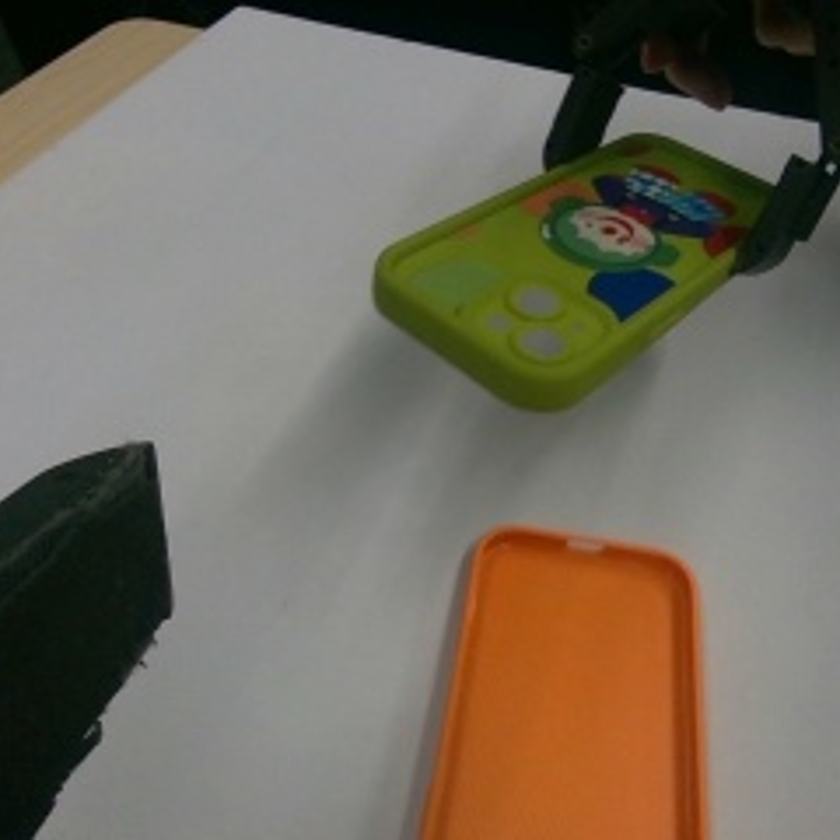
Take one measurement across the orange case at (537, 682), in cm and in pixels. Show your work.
Actual size ≈ 7.7 cm
Edge pixels: (449, 682), (701, 682)
Apparent size = 701 - 449 = 252 px
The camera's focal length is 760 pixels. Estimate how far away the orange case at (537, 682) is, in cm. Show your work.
Distance from the camera = focal length * actual size / apparent size = 760 * 7.7 / 252 = 23.2 cm
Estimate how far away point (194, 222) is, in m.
0.370
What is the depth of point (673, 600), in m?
0.254
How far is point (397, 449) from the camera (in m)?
0.291
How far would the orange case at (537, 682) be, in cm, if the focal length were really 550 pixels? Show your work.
Distance from the camera = focal length * actual size / apparent size = 550 * 7.7 / 252 = 16.8 cm
